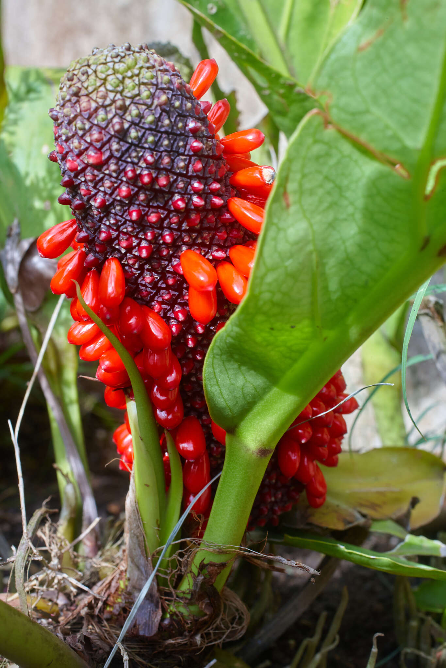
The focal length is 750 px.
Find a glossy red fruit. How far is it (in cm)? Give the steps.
Position in the image: (111, 283)
Edge pixels: (111, 306), (113, 257)
Size in pixels = √((113 − 111)² + (306 − 257)²) = 49 px
Real size ≈ 1.2 cm
Depth = focal length × real size / size in pixels = 750 × 1.2 / 49 = 18.4 cm
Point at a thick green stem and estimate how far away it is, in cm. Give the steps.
Position in the image: (232, 503)
Edge pixels: (189, 588), (251, 448)
Size in pixels = √((251 − 189)² + (588 − 448)²) = 153 px
Real size ≈ 4.0 cm
Depth = focal length × real size / size in pixels = 750 × 4.0 / 153 = 19.6 cm
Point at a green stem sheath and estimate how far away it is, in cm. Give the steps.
Position in the image: (142, 439)
Edge pixels: (74, 281), (158, 544)
Size in pixels = √((158 − 74)² + (544 − 281)²) = 276 px
Real size ≈ 7.6 cm
Depth = focal length × real size / size in pixels = 750 × 7.6 / 276 = 20.7 cm
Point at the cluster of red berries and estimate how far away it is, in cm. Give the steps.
Position in the image: (168, 255)
Edge pixels: (104, 51), (251, 522)
Size in pixels = √((251 − 104)² + (522 − 51)²) = 493 px
Real size ≈ 12.6 cm
Depth = focal length × real size / size in pixels = 750 × 12.6 / 493 = 19.2 cm
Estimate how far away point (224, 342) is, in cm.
17.6
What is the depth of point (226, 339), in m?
0.174
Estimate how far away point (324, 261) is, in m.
0.164
